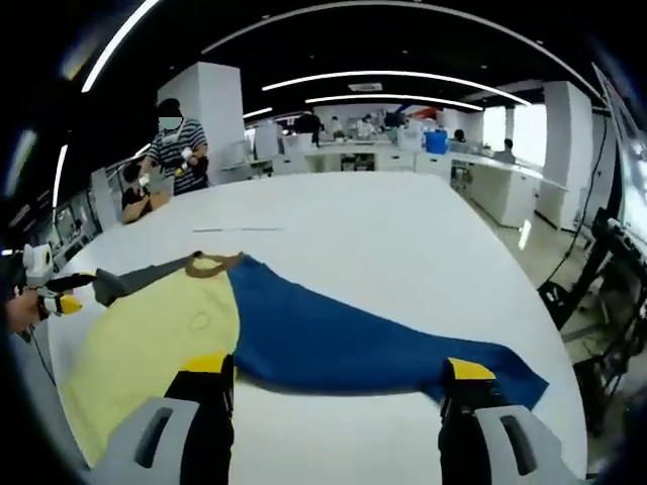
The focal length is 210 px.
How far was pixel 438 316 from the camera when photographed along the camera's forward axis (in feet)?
0.702

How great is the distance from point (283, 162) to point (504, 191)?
2650 millimetres

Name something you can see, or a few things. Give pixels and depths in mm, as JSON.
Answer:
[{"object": "blue sleeve", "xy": [345, 338], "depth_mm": 201}]

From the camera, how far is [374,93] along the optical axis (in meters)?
4.757

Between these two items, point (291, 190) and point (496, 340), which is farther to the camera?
point (291, 190)

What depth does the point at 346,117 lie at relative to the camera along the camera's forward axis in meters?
5.326

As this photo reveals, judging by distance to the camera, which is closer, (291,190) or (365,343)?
(365,343)

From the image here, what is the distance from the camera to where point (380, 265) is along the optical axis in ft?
1.000

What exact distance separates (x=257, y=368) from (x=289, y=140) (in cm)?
249.8

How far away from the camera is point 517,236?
1888 mm

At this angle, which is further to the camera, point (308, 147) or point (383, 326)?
point (308, 147)

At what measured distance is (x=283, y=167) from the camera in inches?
87.06

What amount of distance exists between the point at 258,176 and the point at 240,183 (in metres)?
2.154

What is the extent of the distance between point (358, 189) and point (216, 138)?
2.674 meters

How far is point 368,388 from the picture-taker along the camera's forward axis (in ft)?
0.508

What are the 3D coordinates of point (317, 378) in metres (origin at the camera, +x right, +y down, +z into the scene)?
(-0.014, 0.101, 0.164)

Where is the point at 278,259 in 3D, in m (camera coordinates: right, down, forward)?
(-0.091, -0.002, 0.340)

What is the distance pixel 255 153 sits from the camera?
87.44 inches
